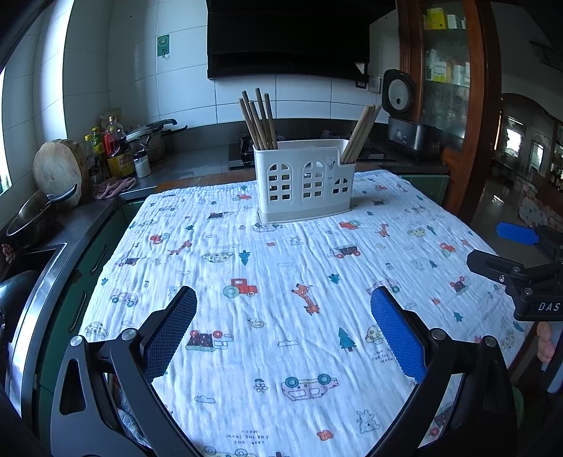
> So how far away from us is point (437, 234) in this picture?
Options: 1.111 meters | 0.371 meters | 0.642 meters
0.371 meters
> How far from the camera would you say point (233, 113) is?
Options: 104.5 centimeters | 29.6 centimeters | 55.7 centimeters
104.5 centimeters
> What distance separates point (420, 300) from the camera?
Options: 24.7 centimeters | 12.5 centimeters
24.7 centimeters
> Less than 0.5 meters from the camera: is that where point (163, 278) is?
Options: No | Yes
Yes
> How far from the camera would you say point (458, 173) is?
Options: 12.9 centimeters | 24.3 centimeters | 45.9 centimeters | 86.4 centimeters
86.4 centimeters
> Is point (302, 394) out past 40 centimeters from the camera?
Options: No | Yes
No
